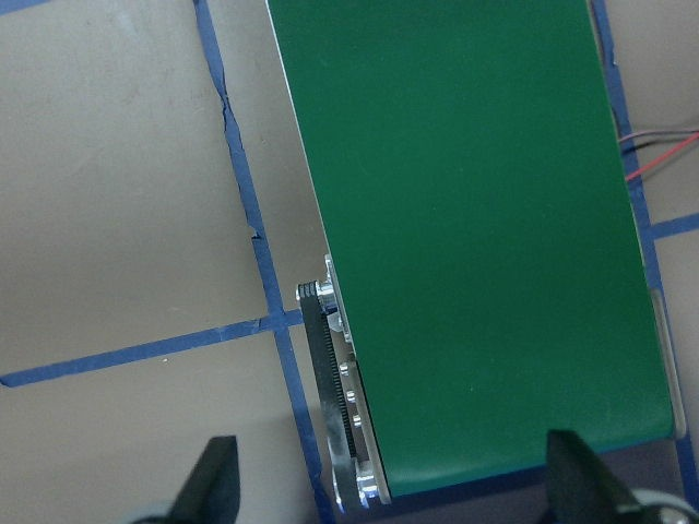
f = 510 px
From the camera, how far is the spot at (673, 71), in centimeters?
About 31.3 centimeters from the camera.
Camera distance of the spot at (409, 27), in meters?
Its depth is about 0.247 meters.
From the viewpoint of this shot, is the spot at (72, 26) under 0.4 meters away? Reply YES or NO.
YES
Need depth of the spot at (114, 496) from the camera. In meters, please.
Maybe 0.347 meters.
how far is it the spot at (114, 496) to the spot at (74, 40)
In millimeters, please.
About 304 millimeters apart.
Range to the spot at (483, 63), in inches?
I'd say 9.7 inches.
